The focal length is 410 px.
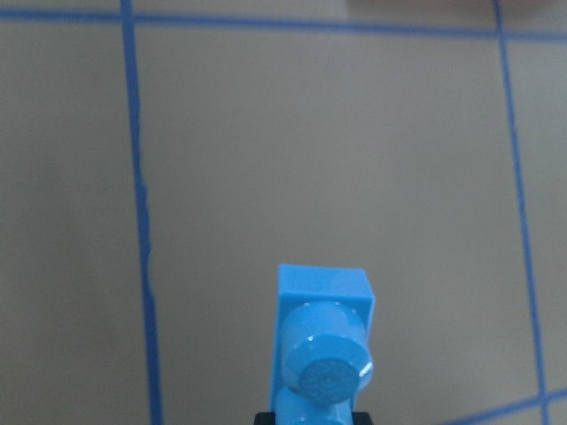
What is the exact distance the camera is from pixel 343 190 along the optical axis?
38.3 cm

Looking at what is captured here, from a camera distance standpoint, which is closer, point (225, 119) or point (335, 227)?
point (225, 119)

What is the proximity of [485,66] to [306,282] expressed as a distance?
384 millimetres

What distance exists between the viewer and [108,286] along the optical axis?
0.318m

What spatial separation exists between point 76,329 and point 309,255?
196 mm

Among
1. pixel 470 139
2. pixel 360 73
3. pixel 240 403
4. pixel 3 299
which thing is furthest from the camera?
pixel 470 139

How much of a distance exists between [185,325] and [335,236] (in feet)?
0.497

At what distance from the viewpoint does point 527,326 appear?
43.8 centimetres

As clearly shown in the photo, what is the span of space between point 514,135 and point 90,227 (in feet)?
1.401

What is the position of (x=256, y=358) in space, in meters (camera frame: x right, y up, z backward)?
(-0.023, -0.122, -0.352)

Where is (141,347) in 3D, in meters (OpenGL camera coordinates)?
(-0.112, -0.104, -0.323)

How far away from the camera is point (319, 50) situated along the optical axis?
0.378 meters

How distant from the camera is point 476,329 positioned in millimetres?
419

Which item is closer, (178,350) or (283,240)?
(178,350)

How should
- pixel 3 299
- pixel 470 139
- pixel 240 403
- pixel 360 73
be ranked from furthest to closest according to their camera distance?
pixel 470 139, pixel 360 73, pixel 240 403, pixel 3 299

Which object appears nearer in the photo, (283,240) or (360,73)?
(283,240)

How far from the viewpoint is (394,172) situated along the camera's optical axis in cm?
39.9

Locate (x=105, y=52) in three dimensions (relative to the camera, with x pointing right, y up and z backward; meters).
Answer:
(-0.141, 0.129, -0.326)

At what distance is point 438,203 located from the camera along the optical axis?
0.412 meters

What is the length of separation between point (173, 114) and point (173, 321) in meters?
0.169

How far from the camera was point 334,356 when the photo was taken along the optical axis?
0.412 ft

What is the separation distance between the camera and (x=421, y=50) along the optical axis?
40.5 centimetres

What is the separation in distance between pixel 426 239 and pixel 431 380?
0.453ft
